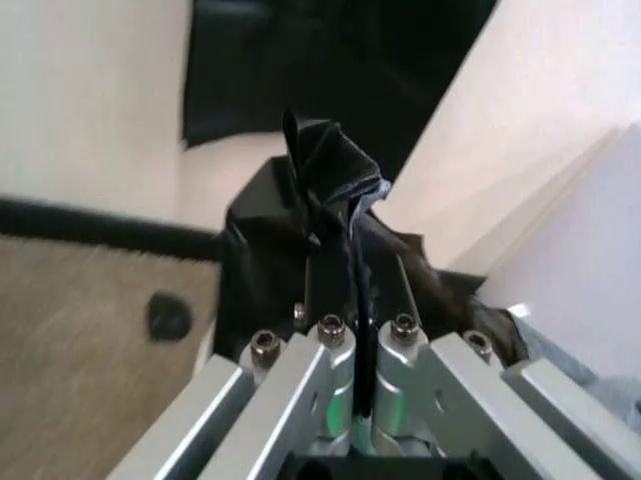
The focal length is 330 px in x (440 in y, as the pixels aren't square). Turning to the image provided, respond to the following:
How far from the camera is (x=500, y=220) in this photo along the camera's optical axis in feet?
2.308

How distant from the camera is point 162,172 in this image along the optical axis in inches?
16.98

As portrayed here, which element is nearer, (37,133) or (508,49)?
(37,133)

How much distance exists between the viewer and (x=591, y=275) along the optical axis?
64.8cm

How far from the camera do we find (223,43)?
0.301 meters

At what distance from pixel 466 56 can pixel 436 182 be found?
23.3 cm

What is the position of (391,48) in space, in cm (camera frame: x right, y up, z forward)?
(7.8, 16.3, 36.5)

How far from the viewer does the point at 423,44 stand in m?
0.360

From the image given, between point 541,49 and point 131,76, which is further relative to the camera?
point 541,49

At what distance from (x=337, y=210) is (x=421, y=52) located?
0.982 ft

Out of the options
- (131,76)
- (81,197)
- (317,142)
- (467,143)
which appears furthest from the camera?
(467,143)

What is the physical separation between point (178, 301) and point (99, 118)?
21.2cm

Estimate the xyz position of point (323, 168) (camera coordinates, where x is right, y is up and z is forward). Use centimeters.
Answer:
(0.1, 2.3, 13.7)

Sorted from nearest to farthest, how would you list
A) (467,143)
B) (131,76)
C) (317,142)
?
(317,142), (131,76), (467,143)

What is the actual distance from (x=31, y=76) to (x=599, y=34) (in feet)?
2.410

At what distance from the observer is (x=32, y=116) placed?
0.351 meters

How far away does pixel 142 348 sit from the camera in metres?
0.427

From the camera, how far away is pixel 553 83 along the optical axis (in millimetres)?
515

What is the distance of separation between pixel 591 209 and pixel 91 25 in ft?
2.808

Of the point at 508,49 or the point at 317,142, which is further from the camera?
the point at 508,49

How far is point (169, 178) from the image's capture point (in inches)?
17.29

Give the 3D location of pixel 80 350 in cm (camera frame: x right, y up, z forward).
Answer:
(-29.6, -10.0, 39.3)

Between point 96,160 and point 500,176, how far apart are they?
656 millimetres
